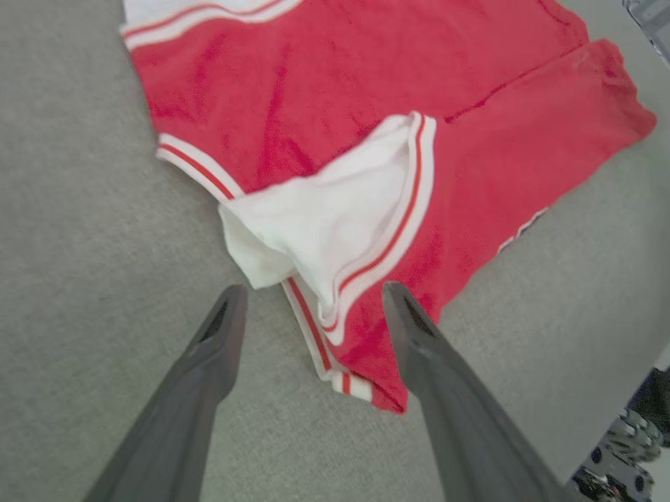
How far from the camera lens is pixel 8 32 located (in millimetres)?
191

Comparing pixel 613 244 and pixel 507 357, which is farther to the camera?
pixel 613 244

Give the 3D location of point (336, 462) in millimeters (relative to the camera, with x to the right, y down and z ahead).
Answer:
(0, 111, 182)

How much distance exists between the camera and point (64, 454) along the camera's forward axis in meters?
0.14

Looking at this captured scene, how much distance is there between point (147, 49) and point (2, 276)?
0.489ft

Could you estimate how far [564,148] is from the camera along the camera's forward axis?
311 mm

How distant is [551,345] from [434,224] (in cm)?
13.9

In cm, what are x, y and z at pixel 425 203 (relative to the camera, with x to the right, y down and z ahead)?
(5.5, -3.0, 21.4)

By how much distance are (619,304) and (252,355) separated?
1.055ft

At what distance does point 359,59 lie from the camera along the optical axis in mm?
248

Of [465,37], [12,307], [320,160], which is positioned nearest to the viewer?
[12,307]

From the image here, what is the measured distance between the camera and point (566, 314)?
0.903 ft

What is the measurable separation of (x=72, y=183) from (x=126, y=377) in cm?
11.0

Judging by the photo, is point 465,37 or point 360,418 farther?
point 465,37

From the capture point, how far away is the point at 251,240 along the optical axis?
0.605ft

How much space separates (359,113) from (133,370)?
0.677 feet

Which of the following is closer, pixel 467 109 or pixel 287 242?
pixel 287 242

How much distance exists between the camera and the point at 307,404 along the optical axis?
0.18m

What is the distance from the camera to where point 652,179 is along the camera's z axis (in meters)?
0.38

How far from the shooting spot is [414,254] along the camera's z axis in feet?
0.67

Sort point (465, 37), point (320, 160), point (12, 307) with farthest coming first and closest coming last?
point (465, 37) > point (320, 160) > point (12, 307)

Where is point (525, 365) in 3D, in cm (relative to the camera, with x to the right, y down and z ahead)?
(13.3, 8.1, 24.8)

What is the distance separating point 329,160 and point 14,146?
180 millimetres
